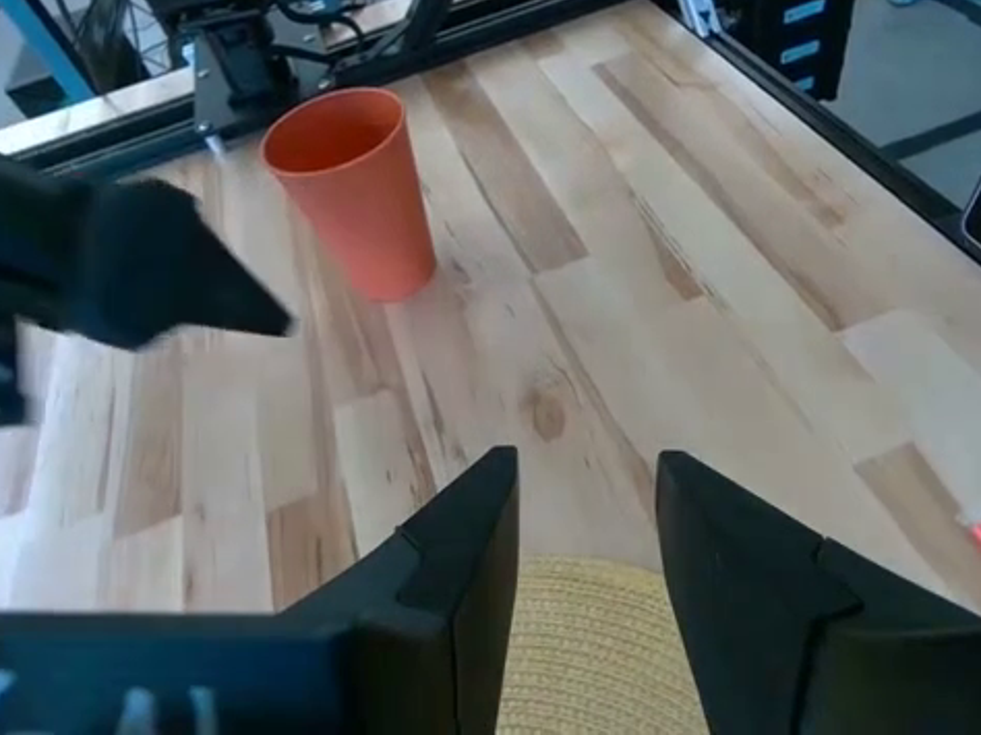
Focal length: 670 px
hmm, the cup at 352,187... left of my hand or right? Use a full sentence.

The lateral correction needed for the cup at 352,187 is to the left.

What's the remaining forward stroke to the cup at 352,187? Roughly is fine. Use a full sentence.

Moving straight along its axis, the tool tip reaches the level of the cup at 352,187 after 0.27 metres.

